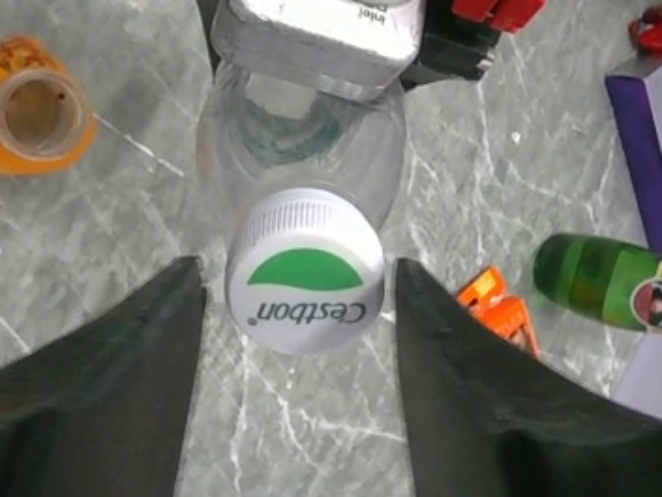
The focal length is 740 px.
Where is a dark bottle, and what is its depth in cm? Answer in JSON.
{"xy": [614, 282], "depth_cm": 56.3}
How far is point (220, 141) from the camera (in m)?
0.19
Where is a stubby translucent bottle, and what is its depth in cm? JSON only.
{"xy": [300, 165], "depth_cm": 18.4}
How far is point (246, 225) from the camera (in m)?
0.15
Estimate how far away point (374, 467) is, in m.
0.57
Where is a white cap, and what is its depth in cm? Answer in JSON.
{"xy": [304, 274], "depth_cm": 14.4}
